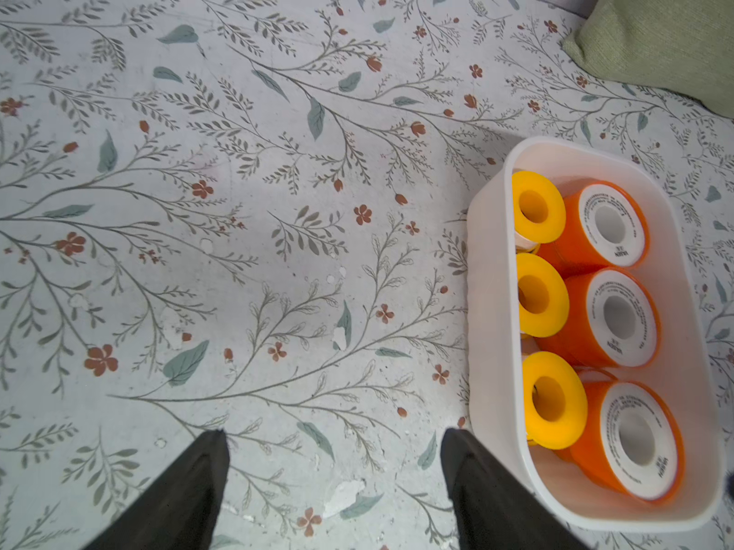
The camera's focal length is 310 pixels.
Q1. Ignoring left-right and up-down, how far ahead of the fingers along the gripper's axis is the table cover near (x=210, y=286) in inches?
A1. 5.0

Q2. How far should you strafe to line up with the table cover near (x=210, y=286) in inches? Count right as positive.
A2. -3.7

